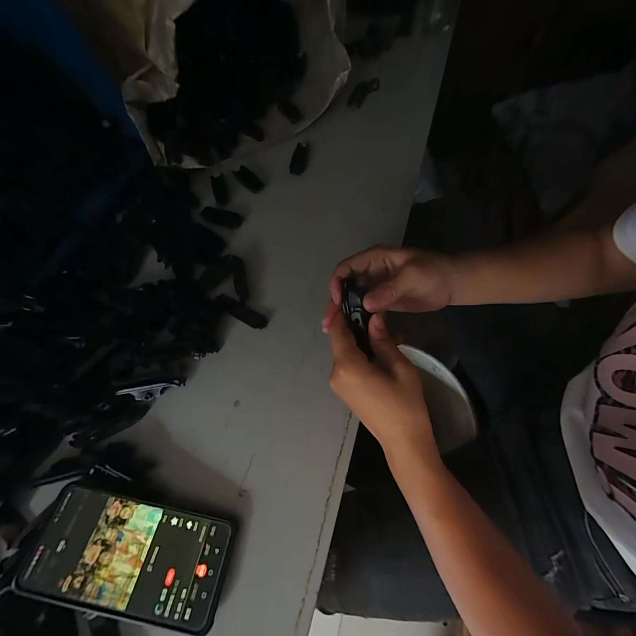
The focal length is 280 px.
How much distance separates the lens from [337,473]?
0.278m

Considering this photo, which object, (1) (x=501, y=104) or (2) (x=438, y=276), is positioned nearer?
(2) (x=438, y=276)

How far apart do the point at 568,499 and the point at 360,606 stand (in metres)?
0.282

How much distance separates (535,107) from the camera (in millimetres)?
700

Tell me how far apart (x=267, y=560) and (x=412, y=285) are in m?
0.282

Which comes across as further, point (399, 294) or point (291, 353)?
point (291, 353)

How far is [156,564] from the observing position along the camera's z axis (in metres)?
0.243

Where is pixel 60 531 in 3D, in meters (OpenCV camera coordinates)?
(-0.229, 0.190, 0.248)

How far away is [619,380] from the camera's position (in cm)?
23.1

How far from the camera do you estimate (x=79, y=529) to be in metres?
0.250

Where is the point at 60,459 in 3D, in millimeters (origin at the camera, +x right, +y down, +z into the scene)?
(-276, 152, 299)

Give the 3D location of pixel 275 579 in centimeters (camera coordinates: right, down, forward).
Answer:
(-3.7, 23.2, 24.7)

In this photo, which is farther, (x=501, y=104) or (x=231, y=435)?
(x=501, y=104)

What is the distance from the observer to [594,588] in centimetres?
30.6

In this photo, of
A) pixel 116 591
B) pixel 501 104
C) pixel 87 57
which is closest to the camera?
pixel 116 591

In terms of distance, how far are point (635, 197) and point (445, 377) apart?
16.14 inches

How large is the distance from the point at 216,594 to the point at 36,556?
0.158 metres

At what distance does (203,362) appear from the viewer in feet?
1.093

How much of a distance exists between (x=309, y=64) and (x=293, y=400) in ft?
2.070

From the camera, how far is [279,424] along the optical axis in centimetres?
30.1

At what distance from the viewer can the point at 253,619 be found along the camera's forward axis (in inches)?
9.38

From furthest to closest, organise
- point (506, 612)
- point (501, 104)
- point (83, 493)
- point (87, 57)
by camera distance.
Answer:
point (501, 104), point (87, 57), point (83, 493), point (506, 612)

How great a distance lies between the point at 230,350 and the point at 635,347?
374 mm
